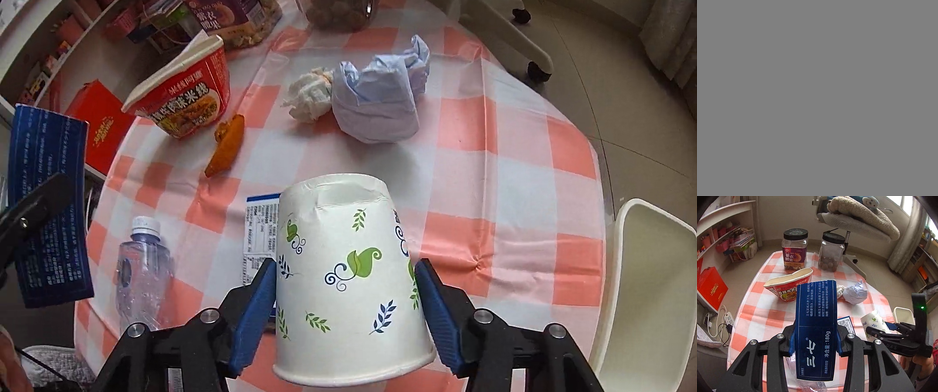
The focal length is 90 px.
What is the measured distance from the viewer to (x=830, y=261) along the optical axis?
1.243ft

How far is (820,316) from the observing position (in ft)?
0.284

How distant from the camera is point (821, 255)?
1.182 ft

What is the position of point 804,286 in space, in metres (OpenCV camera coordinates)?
(-0.011, -0.010, 0.098)

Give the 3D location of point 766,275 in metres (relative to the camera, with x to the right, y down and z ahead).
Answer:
(-0.217, -0.087, 0.361)

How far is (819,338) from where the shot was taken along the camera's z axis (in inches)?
3.20

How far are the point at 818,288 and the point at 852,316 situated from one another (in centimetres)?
24.6

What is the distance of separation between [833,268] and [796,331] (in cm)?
37.5

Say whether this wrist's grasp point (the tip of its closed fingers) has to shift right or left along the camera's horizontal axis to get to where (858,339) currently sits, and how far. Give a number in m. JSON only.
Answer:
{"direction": "right", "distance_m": 0.038}

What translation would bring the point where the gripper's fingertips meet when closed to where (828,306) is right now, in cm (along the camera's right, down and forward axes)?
(1.3, -2.5, -4.3)

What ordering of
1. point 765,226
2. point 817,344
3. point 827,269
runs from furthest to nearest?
1. point 765,226
2. point 827,269
3. point 817,344

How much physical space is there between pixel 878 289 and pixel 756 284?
0.993 meters

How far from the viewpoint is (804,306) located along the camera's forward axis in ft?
0.301

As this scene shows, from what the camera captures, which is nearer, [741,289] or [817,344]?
[817,344]

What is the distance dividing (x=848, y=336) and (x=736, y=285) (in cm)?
96.2

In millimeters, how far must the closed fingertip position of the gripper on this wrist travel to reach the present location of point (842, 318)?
159

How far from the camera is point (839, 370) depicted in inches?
7.40

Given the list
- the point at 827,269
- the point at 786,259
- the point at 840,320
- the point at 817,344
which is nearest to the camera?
the point at 817,344

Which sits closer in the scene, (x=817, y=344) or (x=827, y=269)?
(x=817, y=344)

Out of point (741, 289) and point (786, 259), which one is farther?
point (741, 289)

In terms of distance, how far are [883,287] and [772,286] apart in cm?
104.3

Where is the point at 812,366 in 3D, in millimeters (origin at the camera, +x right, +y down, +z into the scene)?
(-4, 72, 74)

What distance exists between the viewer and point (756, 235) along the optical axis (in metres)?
0.834

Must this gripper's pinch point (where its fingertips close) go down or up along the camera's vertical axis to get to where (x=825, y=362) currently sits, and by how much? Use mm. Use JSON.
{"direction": "down", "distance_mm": 31}

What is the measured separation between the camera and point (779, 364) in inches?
1.82

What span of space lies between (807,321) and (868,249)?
58.74 inches

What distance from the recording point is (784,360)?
19.3cm
